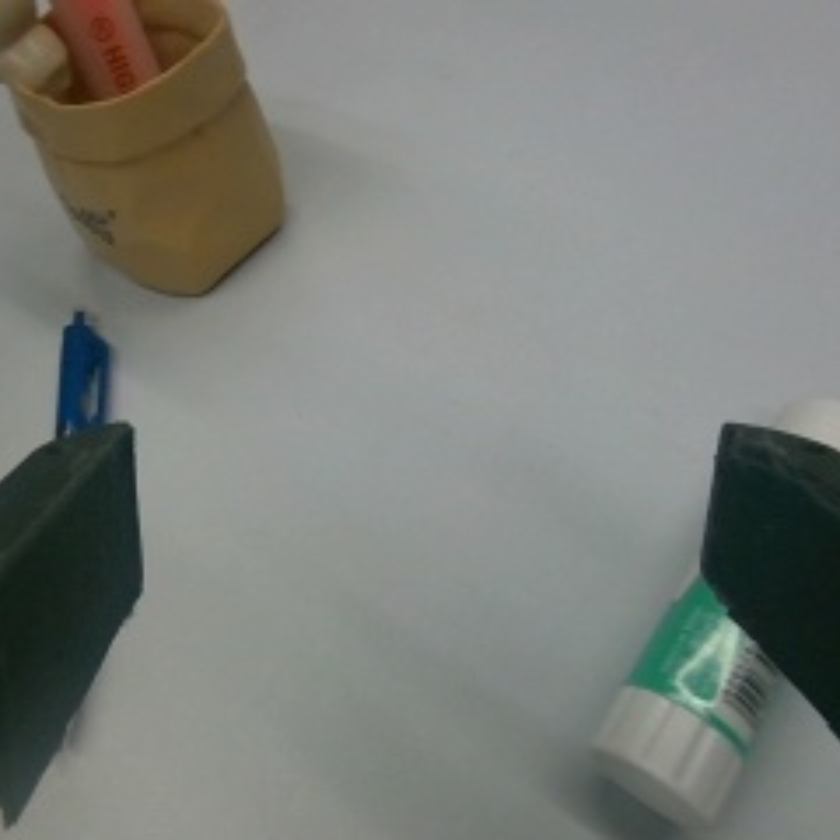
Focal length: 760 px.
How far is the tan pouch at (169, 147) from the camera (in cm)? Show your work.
Actual span ≈ 7.0 cm
Endpoints: (61, 202), (256, 105)
Span in the image = sqrt((256 - 61)^2 + (202 - 105)^2) = 218 px
Depth = focal length * actual span / span in the image = 760 * 7.0 / 218 = 24.4 cm
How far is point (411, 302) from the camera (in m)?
0.246
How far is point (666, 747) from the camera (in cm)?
13.6
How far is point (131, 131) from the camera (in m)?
0.214
